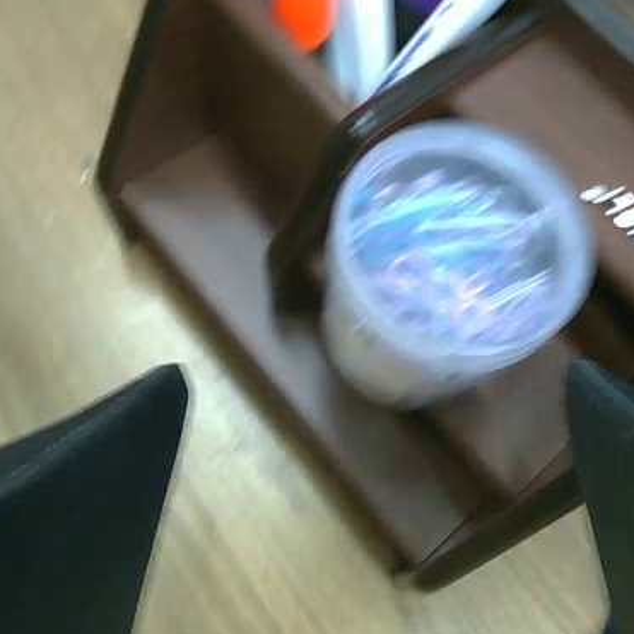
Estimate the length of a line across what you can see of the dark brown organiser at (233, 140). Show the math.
Actual span ≈ 15.6 cm
Opposite edges: (233, 338), (617, 20)
Apparent span = √((617 − 233)² + (338 − 20)²) = 499 px
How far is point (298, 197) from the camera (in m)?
0.187
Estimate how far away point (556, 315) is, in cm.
15.5
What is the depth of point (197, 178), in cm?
25.2
